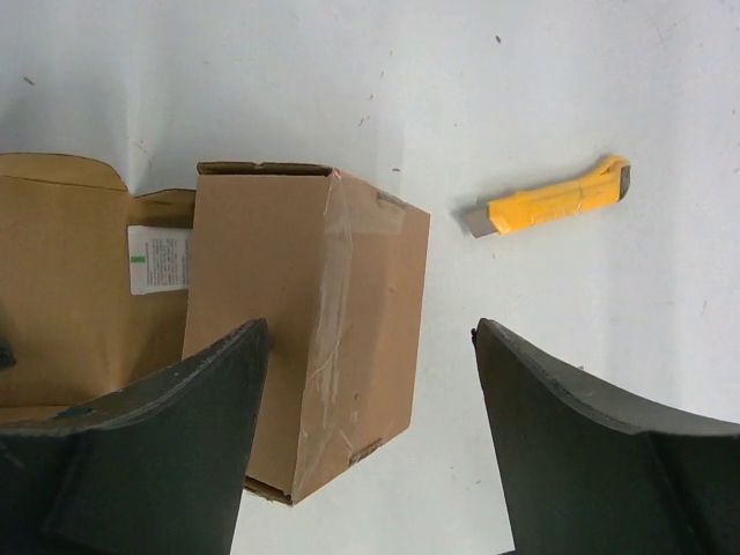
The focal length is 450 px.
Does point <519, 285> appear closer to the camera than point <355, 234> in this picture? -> No.
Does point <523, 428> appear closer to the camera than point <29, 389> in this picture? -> Yes.
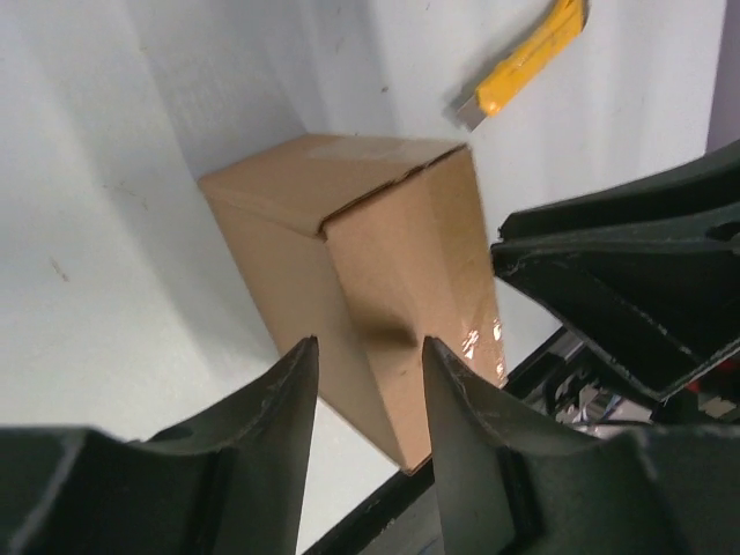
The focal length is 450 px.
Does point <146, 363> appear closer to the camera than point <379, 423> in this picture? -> No.
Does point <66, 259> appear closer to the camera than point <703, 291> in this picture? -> No.
